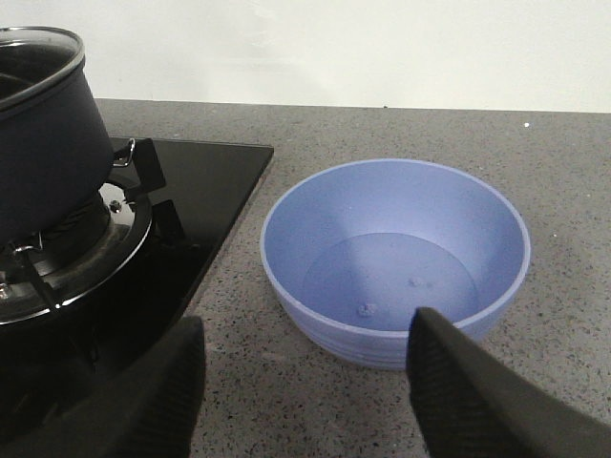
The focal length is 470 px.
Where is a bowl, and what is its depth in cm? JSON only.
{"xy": [369, 240], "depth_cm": 33.8}
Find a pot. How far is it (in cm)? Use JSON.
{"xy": [55, 148], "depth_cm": 29.6}
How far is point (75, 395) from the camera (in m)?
0.28
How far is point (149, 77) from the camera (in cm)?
58.0
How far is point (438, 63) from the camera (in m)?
0.49
